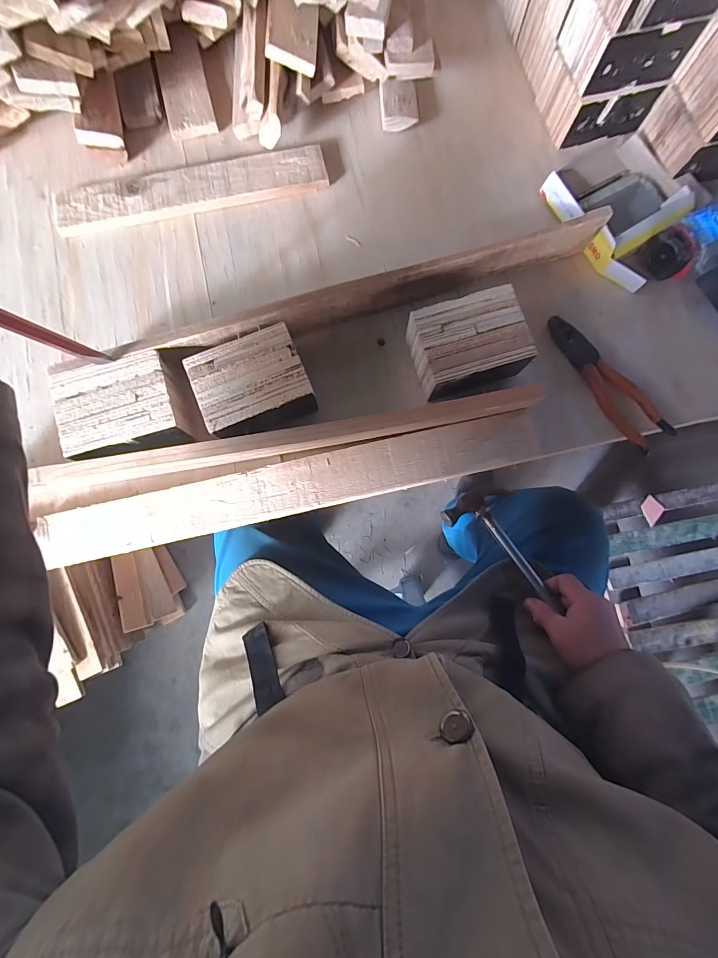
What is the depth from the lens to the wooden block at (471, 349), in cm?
46.3
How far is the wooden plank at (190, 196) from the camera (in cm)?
52.5
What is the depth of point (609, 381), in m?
0.476
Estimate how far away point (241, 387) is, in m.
0.421
